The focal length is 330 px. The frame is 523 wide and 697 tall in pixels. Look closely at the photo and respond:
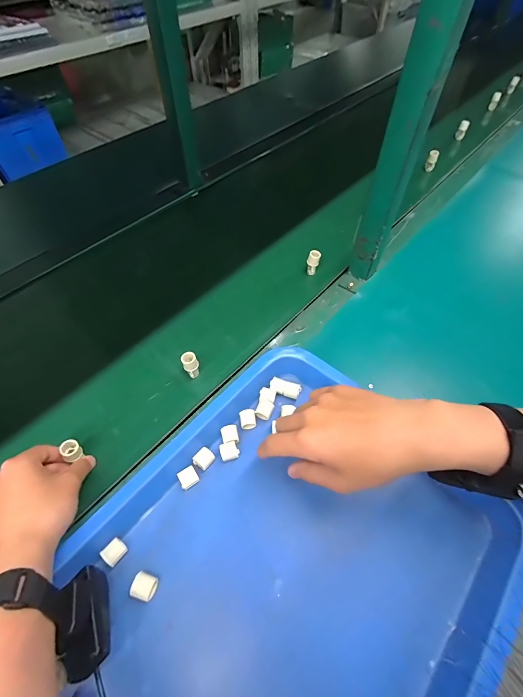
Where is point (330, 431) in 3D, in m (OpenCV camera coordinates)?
(0.057, 0.069, 0.276)

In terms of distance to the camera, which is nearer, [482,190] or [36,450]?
[36,450]

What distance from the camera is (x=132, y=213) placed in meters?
1.135

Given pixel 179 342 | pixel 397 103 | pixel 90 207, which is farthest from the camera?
pixel 90 207

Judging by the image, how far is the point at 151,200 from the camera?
1.148 meters

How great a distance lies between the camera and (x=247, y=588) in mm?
344

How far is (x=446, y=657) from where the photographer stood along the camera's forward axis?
288 millimetres

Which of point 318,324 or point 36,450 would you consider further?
point 318,324

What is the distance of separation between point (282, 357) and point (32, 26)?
2.219 meters

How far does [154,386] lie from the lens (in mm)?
461

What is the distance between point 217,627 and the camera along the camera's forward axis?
0.325 m

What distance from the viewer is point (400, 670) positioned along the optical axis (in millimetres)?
297

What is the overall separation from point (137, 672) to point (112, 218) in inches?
45.53

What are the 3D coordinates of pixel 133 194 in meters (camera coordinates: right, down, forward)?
(-0.431, -0.520, 1.115)

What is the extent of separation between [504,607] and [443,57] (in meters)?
0.529

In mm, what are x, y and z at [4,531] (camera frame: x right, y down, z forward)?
(-215, 153, 277)

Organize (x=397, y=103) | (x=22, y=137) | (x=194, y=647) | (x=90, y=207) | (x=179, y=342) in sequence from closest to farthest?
(x=194, y=647) → (x=397, y=103) → (x=179, y=342) → (x=90, y=207) → (x=22, y=137)

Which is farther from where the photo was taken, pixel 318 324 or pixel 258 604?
pixel 318 324

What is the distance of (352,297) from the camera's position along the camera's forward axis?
0.546 metres

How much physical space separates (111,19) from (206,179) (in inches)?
71.73

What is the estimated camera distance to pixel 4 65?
5.152ft

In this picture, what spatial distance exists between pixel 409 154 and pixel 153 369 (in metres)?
0.438

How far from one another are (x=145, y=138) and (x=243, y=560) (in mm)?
1216
